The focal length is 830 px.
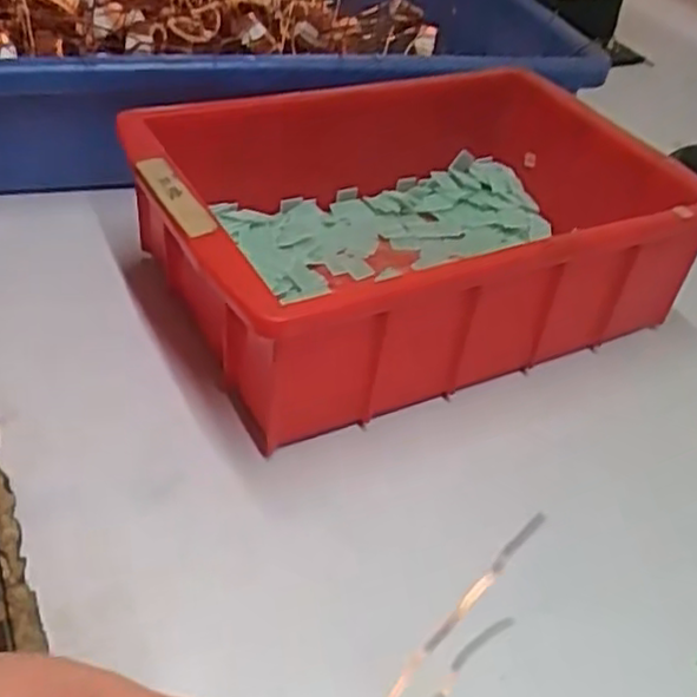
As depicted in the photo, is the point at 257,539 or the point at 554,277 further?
the point at 554,277

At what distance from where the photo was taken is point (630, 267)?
0.297m

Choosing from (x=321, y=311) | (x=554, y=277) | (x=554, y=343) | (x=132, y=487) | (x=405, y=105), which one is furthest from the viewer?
(x=405, y=105)

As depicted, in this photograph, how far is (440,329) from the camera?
262 millimetres

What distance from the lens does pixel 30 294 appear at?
31.8cm

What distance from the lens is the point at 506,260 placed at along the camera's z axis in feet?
0.850

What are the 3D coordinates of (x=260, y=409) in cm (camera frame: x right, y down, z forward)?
(-2.7, 1.9, 25.6)

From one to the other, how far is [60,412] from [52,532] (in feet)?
0.167

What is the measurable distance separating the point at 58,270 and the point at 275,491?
140 millimetres

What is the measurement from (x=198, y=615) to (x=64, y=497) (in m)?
0.055

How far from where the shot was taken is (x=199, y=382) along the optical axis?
0.292m

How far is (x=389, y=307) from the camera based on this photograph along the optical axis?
24.1 centimetres

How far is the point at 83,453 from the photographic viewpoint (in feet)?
0.858

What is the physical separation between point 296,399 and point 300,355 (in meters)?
0.021

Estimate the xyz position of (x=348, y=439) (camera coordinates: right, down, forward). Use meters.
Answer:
(0.000, 0.031, 0.282)

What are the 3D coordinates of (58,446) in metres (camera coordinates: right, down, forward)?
(-0.092, 0.031, 0.263)

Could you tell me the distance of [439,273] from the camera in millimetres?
247

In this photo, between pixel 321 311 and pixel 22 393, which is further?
pixel 22 393

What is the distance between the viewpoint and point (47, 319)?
306mm

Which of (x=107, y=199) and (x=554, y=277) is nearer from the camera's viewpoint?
(x=554, y=277)

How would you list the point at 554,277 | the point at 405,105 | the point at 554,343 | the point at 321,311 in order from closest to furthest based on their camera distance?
1. the point at 321,311
2. the point at 554,277
3. the point at 554,343
4. the point at 405,105

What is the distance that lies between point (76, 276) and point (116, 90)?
78mm

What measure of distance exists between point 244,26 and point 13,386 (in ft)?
0.718
